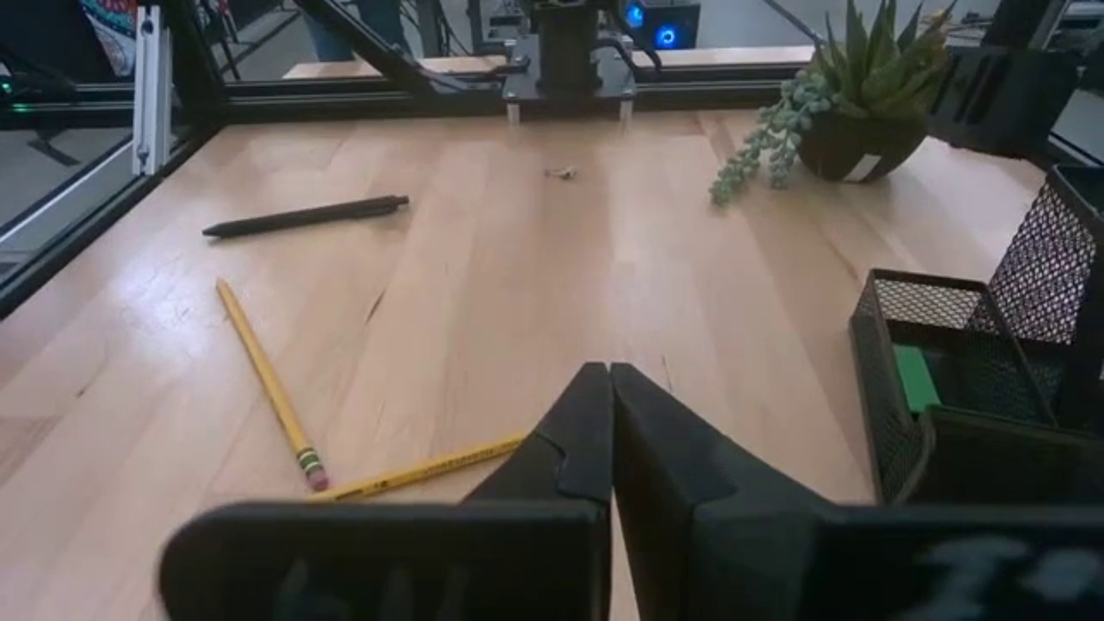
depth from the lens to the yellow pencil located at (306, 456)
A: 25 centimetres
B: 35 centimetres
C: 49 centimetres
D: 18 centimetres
A: 25 centimetres
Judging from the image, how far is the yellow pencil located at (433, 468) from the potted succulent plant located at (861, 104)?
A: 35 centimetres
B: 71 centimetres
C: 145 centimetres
A: 35 centimetres
